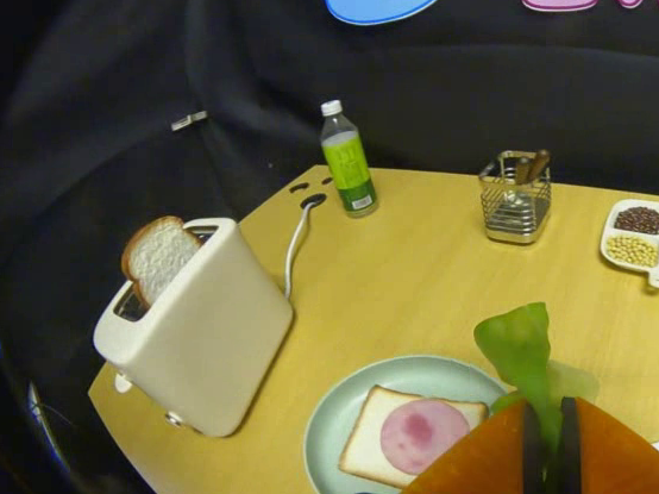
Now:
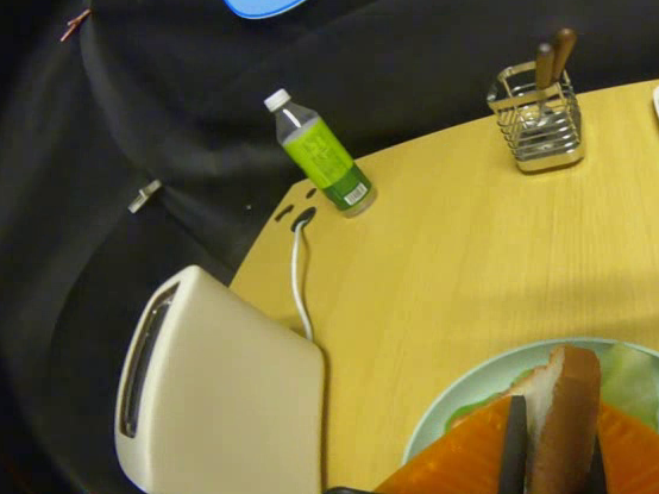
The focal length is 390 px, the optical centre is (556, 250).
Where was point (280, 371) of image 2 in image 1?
[258, 313]
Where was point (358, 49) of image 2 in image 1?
[412, 80]
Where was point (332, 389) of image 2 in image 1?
[288, 344]
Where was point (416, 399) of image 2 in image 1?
[344, 370]
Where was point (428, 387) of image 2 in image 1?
[355, 365]
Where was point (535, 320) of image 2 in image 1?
[442, 346]
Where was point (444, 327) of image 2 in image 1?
[382, 330]
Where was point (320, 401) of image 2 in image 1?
[277, 349]
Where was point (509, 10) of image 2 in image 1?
[541, 94]
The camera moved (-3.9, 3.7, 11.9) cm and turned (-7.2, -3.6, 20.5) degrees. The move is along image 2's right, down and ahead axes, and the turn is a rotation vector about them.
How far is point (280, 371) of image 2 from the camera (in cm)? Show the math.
In image 1: (258, 313)
Lens distortion: too large to triangulate
Estimated depth ≈ 21.5 cm
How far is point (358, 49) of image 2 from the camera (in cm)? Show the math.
In image 1: (412, 80)
Lens distortion: too large to triangulate
Estimated depth ≈ 46.8 cm
